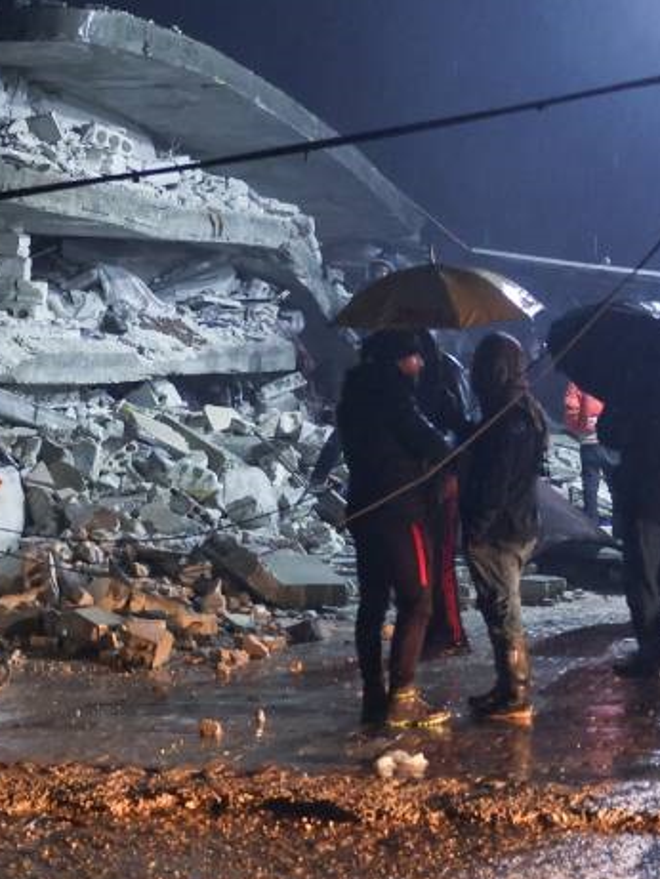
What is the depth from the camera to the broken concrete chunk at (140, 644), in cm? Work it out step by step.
Opposite edges: (113, 644), (174, 644)
Actual size across the view ≈ 34.3 cm
Size in the image = 174 - 113 = 61 px
Focal length ≈ 1760 px
Depth = focal length · actual size / size in the image = 1760 · 34.3 / 61 = 989.6 cm
